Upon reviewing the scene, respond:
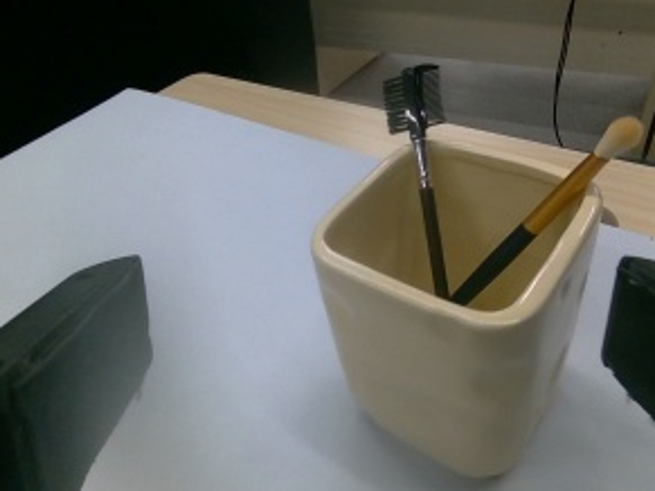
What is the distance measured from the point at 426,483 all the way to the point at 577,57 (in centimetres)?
134.8

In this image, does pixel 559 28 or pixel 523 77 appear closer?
pixel 559 28

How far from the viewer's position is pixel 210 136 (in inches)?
19.01

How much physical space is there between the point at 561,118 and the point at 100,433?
1625 mm

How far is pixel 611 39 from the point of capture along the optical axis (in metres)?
1.184

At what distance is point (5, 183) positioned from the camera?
48.6cm

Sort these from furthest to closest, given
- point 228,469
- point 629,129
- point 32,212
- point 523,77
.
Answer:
point 523,77 > point 32,212 > point 228,469 > point 629,129

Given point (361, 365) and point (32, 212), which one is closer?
point (361, 365)

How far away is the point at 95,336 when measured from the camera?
7.3cm

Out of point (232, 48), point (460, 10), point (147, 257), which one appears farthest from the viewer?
point (460, 10)

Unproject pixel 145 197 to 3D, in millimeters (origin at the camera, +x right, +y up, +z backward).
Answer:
(-157, 42, -421)

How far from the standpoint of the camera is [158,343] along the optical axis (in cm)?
29.6

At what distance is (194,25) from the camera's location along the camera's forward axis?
1065 mm

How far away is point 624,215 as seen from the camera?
0.331 m

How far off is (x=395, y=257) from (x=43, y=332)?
0.179 meters

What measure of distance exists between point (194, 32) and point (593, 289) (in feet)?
3.410

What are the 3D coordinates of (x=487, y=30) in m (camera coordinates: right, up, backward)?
(0.446, 0.600, -1.349)

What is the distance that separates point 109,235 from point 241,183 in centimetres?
11.3

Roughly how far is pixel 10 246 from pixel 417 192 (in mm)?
355

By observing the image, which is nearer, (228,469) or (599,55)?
(228,469)

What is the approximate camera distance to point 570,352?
242 mm

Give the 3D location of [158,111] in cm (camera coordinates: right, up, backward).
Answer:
(-18.9, 15.0, -54.7)

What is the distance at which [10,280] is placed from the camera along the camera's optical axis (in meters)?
0.369
